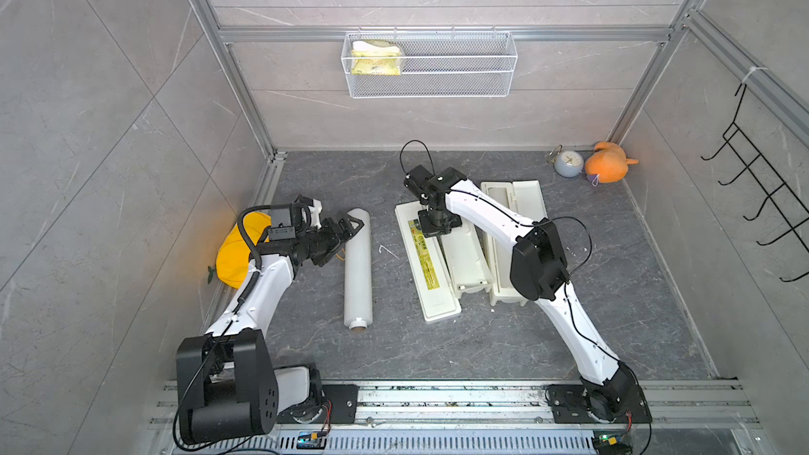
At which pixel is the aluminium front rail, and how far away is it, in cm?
(383, 404), 76.3 cm
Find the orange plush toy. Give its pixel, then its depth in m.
(609, 161), 1.093 m
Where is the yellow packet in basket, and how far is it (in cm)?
(368, 57), 88.5 cm
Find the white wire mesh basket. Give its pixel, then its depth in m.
(395, 64), 0.884 m
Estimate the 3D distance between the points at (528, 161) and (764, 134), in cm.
58.7
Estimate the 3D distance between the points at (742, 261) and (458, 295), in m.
0.622
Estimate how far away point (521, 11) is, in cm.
90.4
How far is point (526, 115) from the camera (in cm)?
115.5
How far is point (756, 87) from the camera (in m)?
0.701
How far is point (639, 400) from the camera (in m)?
0.753
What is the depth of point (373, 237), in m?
1.003
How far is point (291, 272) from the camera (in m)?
0.611
